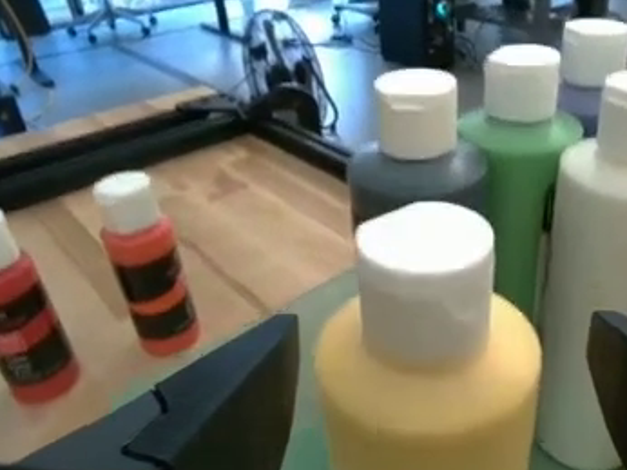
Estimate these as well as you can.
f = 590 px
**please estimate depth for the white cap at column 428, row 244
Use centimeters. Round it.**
That's 11 centimeters.

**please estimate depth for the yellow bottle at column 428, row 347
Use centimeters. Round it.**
That's 11 centimeters.

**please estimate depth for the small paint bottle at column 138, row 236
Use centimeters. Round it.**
That's 29 centimeters.

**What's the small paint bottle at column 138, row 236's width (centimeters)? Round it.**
It measures about 3 centimeters.

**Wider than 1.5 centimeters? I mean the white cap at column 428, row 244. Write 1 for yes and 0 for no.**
1

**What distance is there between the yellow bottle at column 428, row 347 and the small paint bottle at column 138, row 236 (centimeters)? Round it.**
Around 23 centimeters, point to point.

